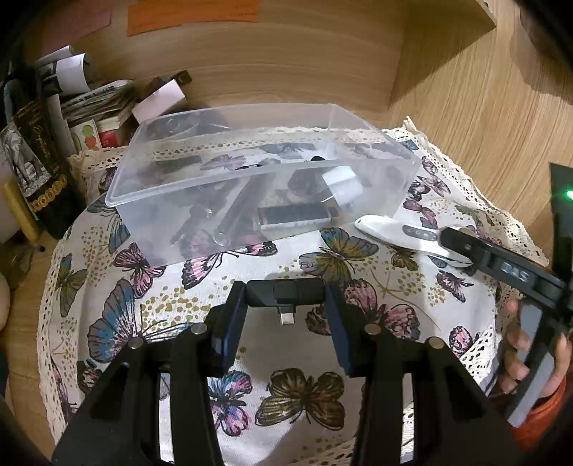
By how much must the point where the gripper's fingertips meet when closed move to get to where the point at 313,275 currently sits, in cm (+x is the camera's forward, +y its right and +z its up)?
(3.5, 2.1, 0.1)

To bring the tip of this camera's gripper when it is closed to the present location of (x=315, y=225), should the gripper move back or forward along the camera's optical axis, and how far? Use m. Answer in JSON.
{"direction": "forward", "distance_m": 0.063}

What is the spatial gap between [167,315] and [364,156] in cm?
26.2

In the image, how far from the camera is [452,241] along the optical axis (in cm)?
15.7

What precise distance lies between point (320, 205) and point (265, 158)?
0.470ft

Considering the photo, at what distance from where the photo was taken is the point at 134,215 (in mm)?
110

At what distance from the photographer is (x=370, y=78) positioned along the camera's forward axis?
14.03 inches

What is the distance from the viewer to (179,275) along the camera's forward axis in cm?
15.2

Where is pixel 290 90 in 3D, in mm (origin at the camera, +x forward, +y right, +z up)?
(339, 7, 255)

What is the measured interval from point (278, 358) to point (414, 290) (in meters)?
0.128

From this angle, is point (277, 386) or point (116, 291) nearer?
point (277, 386)

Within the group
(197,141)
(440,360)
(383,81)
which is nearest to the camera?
(440,360)

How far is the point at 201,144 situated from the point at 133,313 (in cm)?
22.7

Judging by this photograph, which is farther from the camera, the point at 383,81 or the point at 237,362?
the point at 383,81

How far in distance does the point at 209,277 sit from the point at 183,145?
0.619 feet

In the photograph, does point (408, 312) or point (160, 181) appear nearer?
point (408, 312)

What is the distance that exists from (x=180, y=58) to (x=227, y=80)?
9.1cm

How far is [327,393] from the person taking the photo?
107 mm

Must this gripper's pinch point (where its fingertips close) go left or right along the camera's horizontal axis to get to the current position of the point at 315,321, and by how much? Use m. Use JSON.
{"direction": "right", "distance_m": 0.020}

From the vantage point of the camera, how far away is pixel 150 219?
0.386ft

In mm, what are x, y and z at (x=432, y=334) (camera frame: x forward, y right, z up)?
(135, 118, -83)

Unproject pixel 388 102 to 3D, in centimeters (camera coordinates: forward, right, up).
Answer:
(41.0, 23.9, 30.1)

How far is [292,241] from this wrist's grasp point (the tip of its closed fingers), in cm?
6.3

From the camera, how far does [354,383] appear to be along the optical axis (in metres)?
0.112

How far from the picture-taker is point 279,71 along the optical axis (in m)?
0.306

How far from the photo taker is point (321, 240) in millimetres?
192

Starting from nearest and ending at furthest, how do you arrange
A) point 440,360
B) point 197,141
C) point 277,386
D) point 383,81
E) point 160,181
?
point 440,360, point 277,386, point 160,181, point 197,141, point 383,81
